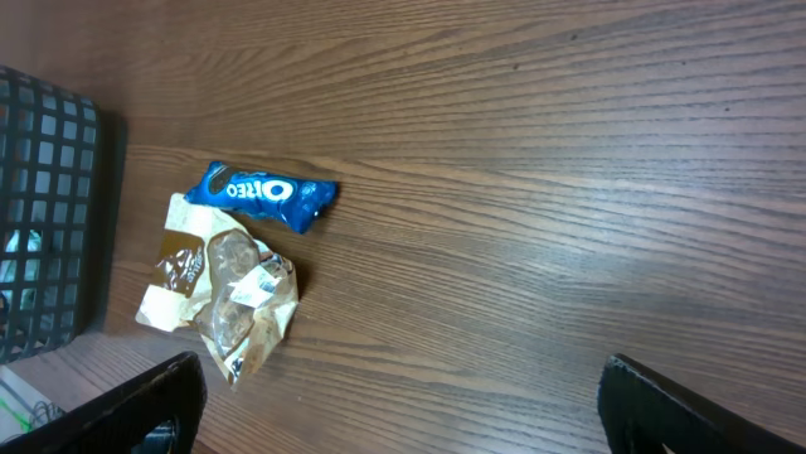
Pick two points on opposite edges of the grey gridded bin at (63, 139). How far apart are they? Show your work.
True size ≈ 34.7 cm
Edge pixels: (62, 90), (62, 344)
Size in pixels = 344 − 90 = 254 px
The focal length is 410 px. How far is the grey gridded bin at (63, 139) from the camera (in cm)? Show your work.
Distance from the camera = focal length × true size / size in pixels = 410 × 34.7 / 254 = 56.0 cm
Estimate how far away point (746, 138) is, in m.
0.25
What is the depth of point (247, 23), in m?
0.48
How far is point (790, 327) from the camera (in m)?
0.24
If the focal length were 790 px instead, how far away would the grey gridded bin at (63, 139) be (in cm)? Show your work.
Distance from the camera = focal length × true size / size in pixels = 790 × 34.7 / 254 = 107.9 cm
